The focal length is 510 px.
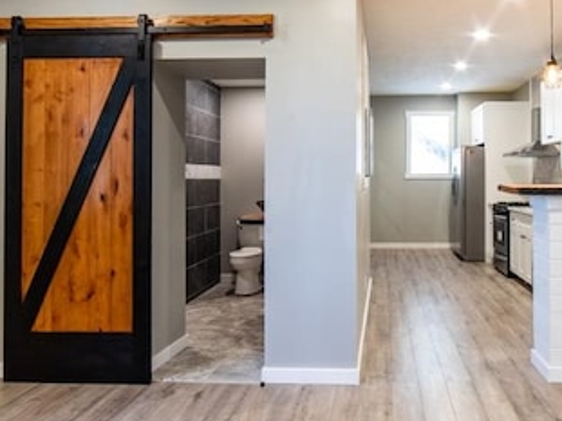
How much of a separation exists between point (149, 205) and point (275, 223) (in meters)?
0.79

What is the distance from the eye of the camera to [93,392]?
336 cm

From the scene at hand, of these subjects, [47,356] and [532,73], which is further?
[532,73]

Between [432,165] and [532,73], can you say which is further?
[432,165]

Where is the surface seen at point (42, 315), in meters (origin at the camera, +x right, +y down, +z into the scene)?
(-1.41, 0.62, 3.55)

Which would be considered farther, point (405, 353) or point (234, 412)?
point (405, 353)

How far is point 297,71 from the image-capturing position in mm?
3150

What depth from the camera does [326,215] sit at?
10.4 ft

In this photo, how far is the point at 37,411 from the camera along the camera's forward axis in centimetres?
316

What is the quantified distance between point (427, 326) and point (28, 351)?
2.84m

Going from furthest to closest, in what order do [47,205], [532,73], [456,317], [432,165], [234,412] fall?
1. [432,165]
2. [532,73]
3. [456,317]
4. [47,205]
5. [234,412]

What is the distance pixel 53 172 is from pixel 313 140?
1618 mm

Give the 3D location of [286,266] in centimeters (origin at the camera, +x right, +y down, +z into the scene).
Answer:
(6, 33, 325)

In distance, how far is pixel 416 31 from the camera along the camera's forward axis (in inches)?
189

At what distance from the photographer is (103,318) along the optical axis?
3.47 meters

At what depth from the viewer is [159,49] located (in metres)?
3.34

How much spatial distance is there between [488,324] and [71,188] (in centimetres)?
331

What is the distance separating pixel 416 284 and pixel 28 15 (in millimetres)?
4516

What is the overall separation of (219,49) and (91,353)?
6.64 feet

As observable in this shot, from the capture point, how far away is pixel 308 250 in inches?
127

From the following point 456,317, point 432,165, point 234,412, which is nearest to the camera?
point 234,412

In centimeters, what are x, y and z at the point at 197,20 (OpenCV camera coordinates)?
(-48, -117, 321)

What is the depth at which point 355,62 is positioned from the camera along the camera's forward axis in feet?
10.2
